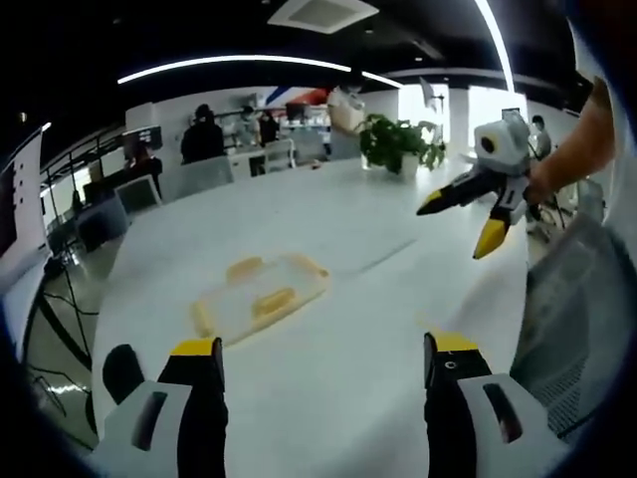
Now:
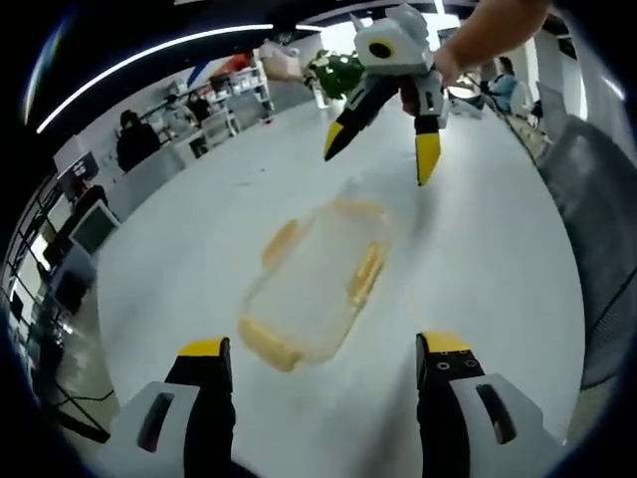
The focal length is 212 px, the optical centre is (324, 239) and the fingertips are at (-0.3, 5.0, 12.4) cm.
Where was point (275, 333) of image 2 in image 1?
[211, 322]
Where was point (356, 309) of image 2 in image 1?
[259, 325]
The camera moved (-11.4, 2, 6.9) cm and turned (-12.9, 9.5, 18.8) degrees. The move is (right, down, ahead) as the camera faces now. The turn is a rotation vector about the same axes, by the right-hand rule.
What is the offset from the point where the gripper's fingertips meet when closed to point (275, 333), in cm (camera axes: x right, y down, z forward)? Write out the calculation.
In image 1: (211, 322)
Lens distortion: too large to triangulate
Estimated depth ≈ 17.1 cm
Right of the camera ≈ -4.3 cm
Down from the camera ≈ 8.3 cm
Offset = (right, down, depth) - fingertips = (-4.3, 8.3, 17.1) - (-0.3, 5.0, 12.4) = (-4.0, 3.3, 4.7) cm
Would closing now pinch that exact spot? no
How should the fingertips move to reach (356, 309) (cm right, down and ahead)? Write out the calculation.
In image 1: (259, 325)
Lens distortion: small
Corrected for the turn = (259, 325) rotated by (12.9, -9.5, -18.8) degrees = (249, 298)
Disparity in x = 249 - 356 = -107 px
Pixels from centre = 249 - 324 = -75 px
Depth = (focal length · move right - pixels from centre · move ahead) / disparity = (212 · (-11.4) - (-75) · 6.9) / (-107) = (-2416.8 - (-517.5)) / (-107) = -1899.3 / (-107) = 17.8 cm
Right of the camera ≈ 2.9 cm
Down from the camera ≈ 6.1 cm
Offset = (right, down, depth) - fingertips = (2.9, 6.1, 17.8) - (-0.3, 5.0, 12.4) = (3.2, 1.1, 5.4) cm
Would closing now pinch that exact spot? no
